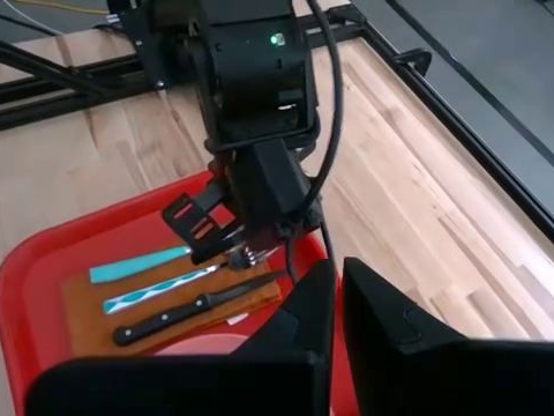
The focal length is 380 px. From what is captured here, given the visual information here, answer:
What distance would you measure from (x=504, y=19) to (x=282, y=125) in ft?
9.433

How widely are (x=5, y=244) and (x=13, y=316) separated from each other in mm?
99

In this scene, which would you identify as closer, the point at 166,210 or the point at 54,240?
the point at 166,210

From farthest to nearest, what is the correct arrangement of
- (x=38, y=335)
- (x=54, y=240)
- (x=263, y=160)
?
(x=54, y=240)
(x=38, y=335)
(x=263, y=160)

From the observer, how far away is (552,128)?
189.0cm

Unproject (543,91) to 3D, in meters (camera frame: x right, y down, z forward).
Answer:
(1.533, -0.669, 2.041)

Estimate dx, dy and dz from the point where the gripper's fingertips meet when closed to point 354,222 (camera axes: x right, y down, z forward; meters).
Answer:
(0.094, 0.002, 0.416)

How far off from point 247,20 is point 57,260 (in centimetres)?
38.2

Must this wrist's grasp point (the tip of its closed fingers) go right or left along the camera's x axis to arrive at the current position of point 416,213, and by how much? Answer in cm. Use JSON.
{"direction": "right", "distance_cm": 18.9}

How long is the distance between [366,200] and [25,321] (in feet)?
1.469

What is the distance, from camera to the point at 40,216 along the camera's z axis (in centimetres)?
49.2

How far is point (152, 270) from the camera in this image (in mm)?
462

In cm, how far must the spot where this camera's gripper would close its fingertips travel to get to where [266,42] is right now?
18.0

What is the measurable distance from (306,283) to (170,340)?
381mm

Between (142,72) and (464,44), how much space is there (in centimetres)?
223.9

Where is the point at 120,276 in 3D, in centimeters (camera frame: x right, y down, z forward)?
(-18.6, 8.2, 45.6)

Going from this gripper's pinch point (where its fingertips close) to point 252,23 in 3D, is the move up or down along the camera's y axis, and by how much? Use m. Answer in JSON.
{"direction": "up", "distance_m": 0.135}

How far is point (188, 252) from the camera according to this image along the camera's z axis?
47.5cm

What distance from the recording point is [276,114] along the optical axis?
0.273m

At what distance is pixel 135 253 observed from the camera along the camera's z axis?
18.70 inches

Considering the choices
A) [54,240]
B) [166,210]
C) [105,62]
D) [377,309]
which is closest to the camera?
[377,309]

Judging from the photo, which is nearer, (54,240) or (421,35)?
(54,240)

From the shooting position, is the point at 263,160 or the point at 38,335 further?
the point at 38,335

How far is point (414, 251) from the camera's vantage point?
0.508m

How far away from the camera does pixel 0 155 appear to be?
536 mm

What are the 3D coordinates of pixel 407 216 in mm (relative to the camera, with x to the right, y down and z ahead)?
(192, 13, 536)

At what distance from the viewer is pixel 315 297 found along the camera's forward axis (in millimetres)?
77
